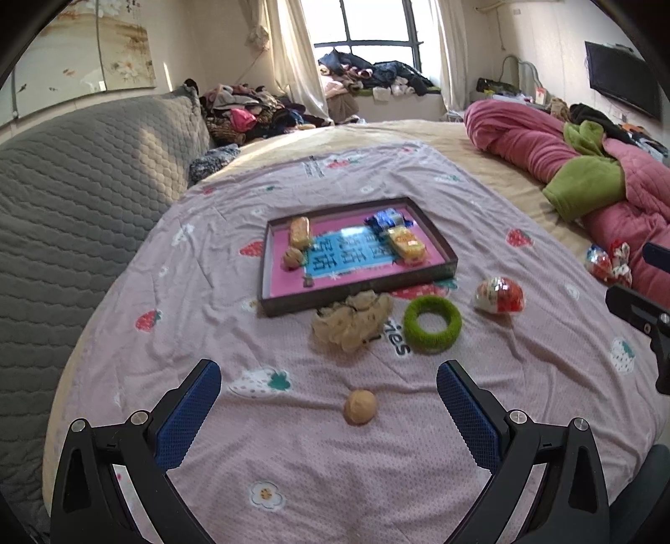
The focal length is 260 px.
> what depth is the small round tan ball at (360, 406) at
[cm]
23.7
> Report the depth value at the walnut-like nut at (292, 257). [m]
0.427
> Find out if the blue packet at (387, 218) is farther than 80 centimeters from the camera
No
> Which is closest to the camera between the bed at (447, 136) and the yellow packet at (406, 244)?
yellow packet
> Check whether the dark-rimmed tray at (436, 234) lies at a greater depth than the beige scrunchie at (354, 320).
Yes
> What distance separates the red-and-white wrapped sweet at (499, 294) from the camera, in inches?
10.7
